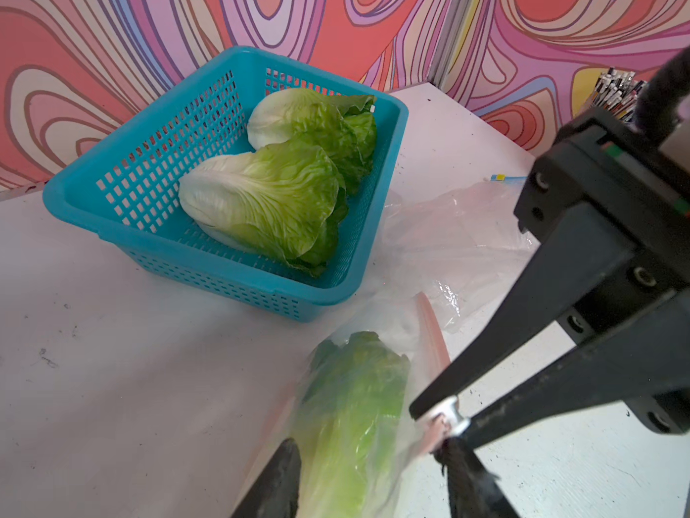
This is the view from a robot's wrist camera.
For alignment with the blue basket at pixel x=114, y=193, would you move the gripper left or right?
left
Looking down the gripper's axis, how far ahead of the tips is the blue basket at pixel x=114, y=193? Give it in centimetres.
24.8
